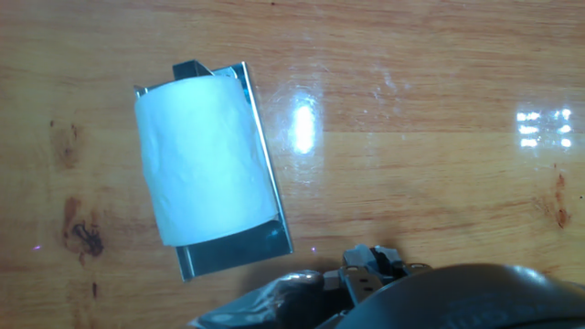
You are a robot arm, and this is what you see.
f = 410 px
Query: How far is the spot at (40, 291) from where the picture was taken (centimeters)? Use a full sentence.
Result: Along the camera's viewing axis, the spot at (40, 291) is 37.7 cm out.
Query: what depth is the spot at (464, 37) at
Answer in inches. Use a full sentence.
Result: The range from the camera to the spot at (464, 37) is 15.9 in.
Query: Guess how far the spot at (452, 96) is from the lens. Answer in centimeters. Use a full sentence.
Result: The distance from the camera to the spot at (452, 96) is 40.2 cm.
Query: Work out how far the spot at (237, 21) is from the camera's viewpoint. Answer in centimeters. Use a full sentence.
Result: The depth of the spot at (237, 21) is 39.6 cm.
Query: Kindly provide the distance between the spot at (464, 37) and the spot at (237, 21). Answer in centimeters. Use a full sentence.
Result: Measured in 3D, the distance from the spot at (464, 37) to the spot at (237, 21) is 22.1 cm.
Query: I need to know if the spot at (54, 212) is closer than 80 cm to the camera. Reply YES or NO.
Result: YES.
